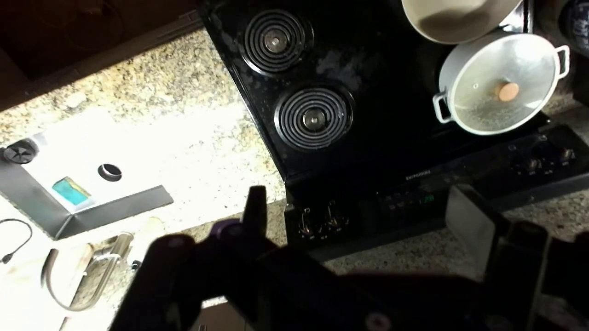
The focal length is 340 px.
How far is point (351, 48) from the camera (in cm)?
84.0
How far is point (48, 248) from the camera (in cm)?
121.7
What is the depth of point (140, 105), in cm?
93.6
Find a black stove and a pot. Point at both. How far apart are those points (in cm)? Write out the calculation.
Black stove: at (332, 63), depth ≈ 85.6 cm
Pot: at (502, 72), depth ≈ 78.5 cm
Offset across the image ≈ 38.9 cm
Depth offset = 85.6 - 78.5 = 7.1 cm
Distance = √(offset across the image² + depth offset²) = √(38.9² + 7.1²) = 39.5 cm
